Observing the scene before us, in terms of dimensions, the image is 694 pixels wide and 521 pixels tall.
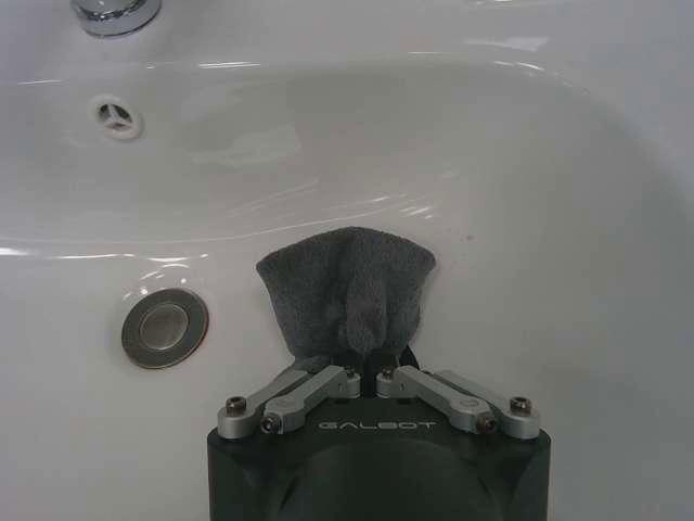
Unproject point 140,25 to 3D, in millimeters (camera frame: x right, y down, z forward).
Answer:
(-117, -139, 244)

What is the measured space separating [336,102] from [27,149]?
0.195 metres

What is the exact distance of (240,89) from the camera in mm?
238

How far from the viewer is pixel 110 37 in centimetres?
24.1

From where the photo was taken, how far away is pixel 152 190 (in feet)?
0.929

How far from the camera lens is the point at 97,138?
10.15 inches

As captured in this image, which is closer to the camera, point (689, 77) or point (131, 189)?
point (689, 77)

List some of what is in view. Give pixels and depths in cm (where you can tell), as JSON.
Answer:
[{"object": "drain", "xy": [164, 327], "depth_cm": 28.8}, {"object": "towel", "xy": [347, 291]}]

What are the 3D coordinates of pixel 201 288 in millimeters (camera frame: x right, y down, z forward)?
(-99, 18, 297)

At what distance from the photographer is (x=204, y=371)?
270 millimetres

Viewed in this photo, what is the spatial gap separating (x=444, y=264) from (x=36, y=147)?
262 mm

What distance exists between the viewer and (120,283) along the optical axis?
0.993ft

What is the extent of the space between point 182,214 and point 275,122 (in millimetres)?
97

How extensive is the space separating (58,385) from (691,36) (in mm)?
407

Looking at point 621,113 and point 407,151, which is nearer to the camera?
point 621,113

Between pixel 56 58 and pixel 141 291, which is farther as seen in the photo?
pixel 141 291

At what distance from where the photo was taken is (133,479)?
0.800 ft

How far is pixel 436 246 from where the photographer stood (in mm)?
258
